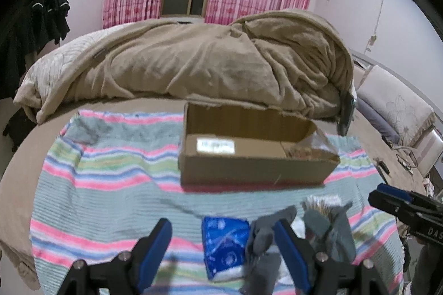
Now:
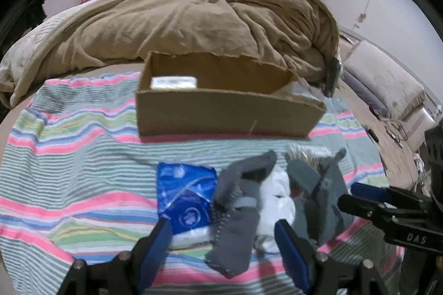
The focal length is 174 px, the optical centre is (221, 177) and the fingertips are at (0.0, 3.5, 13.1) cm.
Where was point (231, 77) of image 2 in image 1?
[258, 128]
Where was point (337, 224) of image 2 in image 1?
[342, 260]
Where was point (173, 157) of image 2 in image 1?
[212, 208]
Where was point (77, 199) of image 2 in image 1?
[126, 237]
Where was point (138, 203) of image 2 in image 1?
[187, 247]
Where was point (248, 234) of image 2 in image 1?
[272, 271]
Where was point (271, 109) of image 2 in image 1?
[293, 166]
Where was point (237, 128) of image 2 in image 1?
[264, 180]
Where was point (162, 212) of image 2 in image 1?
[209, 255]
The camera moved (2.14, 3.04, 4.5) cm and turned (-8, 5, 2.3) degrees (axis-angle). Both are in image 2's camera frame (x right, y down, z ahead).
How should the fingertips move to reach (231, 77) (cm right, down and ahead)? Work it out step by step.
In image 1: (258, 128)
Lens distortion: too large to triangulate
Depth by eye ≈ 26.1 cm
Right of the camera ≈ 1.7 cm
Down from the camera ≈ -17.2 cm
From the fingertips = (right, down, depth) - fingertips = (1.7, -17.2, 26.1) - (0.0, 3.5, 13.1) = (1.7, -20.7, 13.0) cm
Between the fingers? no
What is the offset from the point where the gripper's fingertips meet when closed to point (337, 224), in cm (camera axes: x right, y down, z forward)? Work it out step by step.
In image 1: (342, 260)
Lens distortion: too large to triangulate
Depth by eye ≈ 15.1 cm
Right of the camera ≈ 12.5 cm
Down from the camera ≈ 5.0 cm
From the fingertips = (right, down, depth) - fingertips = (12.5, 5.0, 15.1) - (0.0, 3.5, 13.1) = (12.5, 1.5, 2.0) cm
Between the fingers? no
